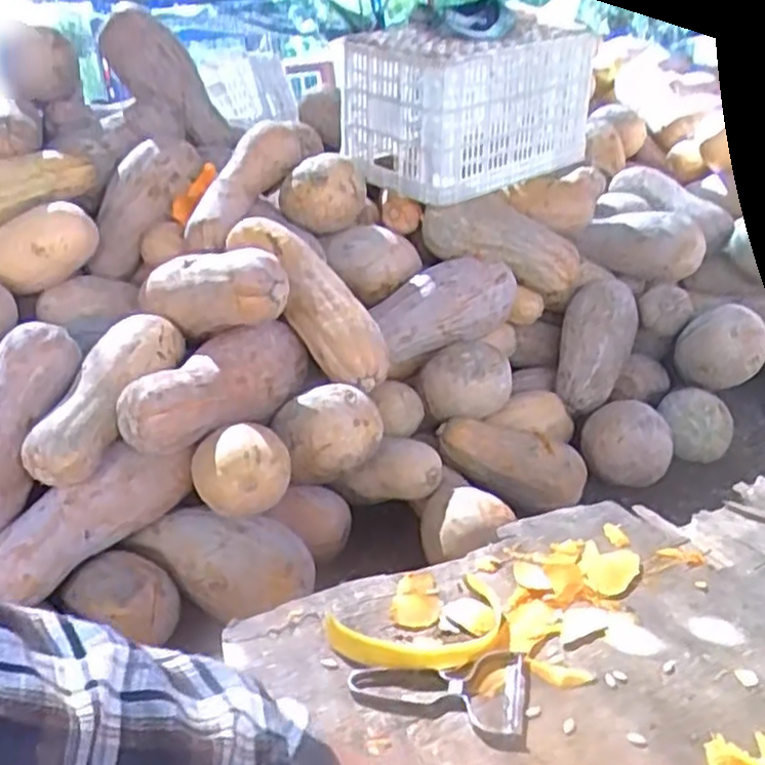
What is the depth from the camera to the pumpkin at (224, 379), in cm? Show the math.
Opposite edges: (116, 418), (308, 355)
Real size across the view: about 34.1 cm
Size in the image = sqrt((308 - 116)^2 + (418 - 355)^2) = 202 px
Focal length: about 760 px
Depth = focal length * real size / size in the image = 760 * 34.1 / 202 = 128.3 cm
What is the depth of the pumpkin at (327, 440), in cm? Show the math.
Opposite edges: (288, 448), (379, 411)
Real size across the view: about 16.7 cm
Size in the image = sqrt((379 - 288)^2 + (448 - 411)^2) = 98 px
Depth = focal length * real size / size in the image = 760 * 16.7 / 98 = 129.5 cm
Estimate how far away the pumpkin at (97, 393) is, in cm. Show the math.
Opposite edges: (163, 317), (35, 480)
Real size across the view: about 33.4 cm
Size in the image = sqrt((163 - 35)^2 + (480 - 317)^2) = 207 px
Depth = focal length * real size / size in the image = 760 * 33.4 / 207 = 122.6 cm
